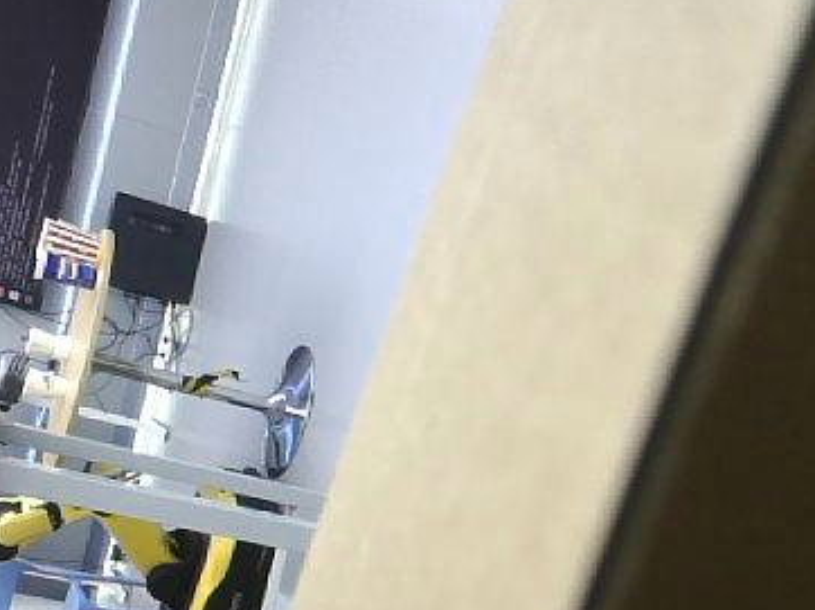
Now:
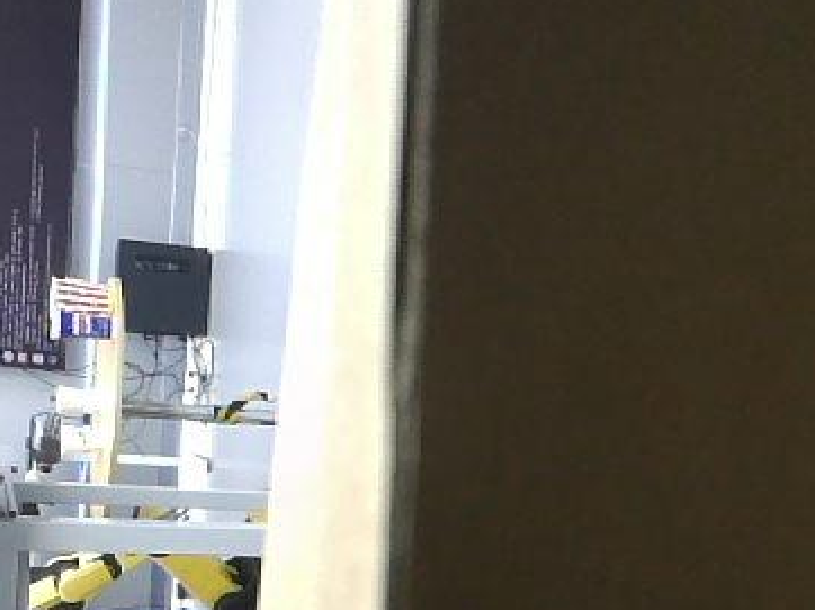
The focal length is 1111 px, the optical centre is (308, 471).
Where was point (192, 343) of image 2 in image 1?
[172, 309]
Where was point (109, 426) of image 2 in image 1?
[75, 376]
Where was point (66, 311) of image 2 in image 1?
[53, 254]
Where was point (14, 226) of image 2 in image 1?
[14, 158]
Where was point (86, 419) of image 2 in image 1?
[52, 365]
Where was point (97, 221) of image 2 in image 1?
[98, 170]
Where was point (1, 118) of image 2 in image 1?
[20, 48]
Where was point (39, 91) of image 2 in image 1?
[63, 28]
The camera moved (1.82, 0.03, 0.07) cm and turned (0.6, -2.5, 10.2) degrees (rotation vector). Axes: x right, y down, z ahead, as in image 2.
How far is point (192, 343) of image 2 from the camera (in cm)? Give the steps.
In image 1: (172, 309)
Lens distortion: small
Corrected for the turn = (172, 309) rotated by (-0.6, 2.5, -10.2) degrees = (196, 344)
Shift in x = 196 - 192 = 4 px, too small to triangulate
Depth: about 585.4 cm
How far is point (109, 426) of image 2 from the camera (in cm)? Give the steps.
In image 1: (75, 376)
Lens distortion: small
Corrected for the turn = (75, 376) rotated by (-0.6, 2.5, -10.2) degrees = (113, 426)
Shift in x = 113 - 109 = 4 px, too small to triangulate
Depth: about 546.5 cm
